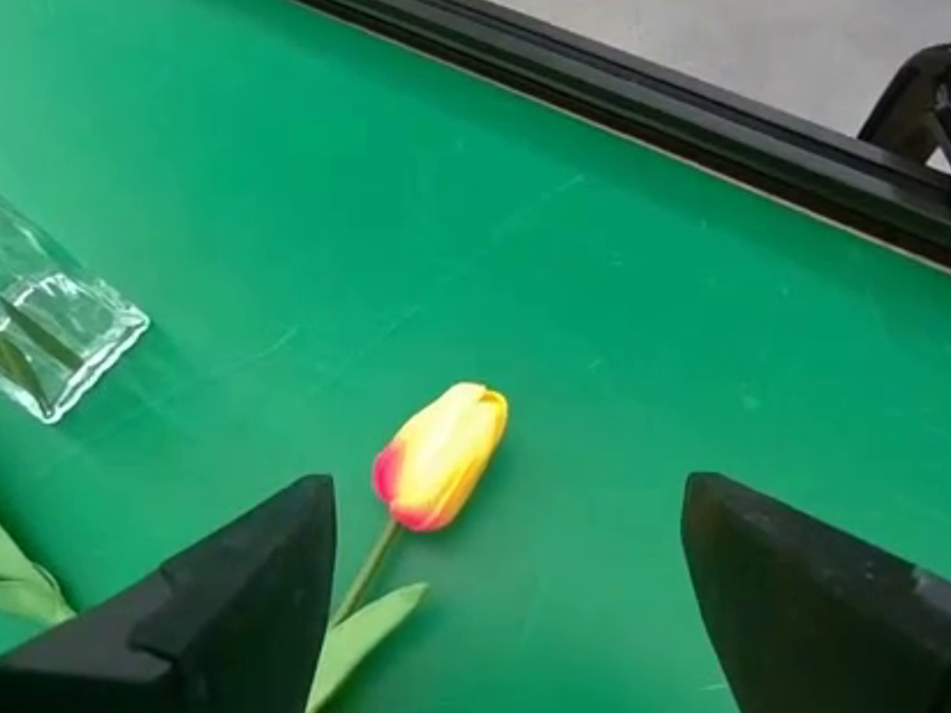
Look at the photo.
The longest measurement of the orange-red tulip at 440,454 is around 5 cm.
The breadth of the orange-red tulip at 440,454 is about 3 cm.
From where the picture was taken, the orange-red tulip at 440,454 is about 23 cm away.
